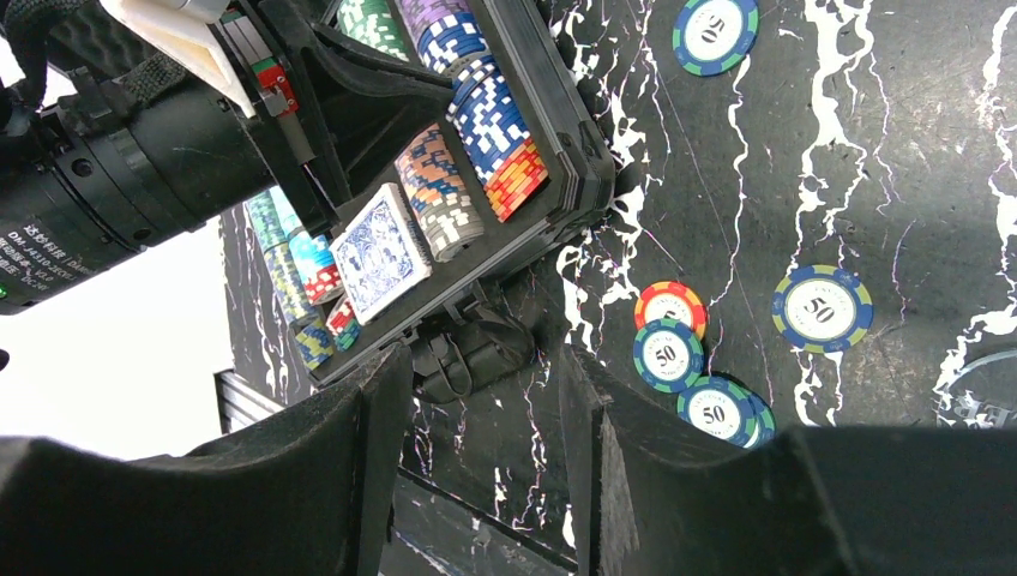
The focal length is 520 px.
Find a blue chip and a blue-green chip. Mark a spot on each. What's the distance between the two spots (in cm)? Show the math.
Blue chip: at (718, 23), depth ≈ 24.0 cm
Blue-green chip: at (668, 359), depth ≈ 27.6 cm
Gap across the image ≈ 16.1 cm
Depth gap = 27.6 - 24.0 = 3.6 cm
Distance = sqrt(gap across the image^2 + depth gap^2) = sqrt(16.1^2 + 3.6^2) = 16.5 cm
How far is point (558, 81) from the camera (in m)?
0.275
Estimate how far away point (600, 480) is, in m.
0.083
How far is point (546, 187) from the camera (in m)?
0.261
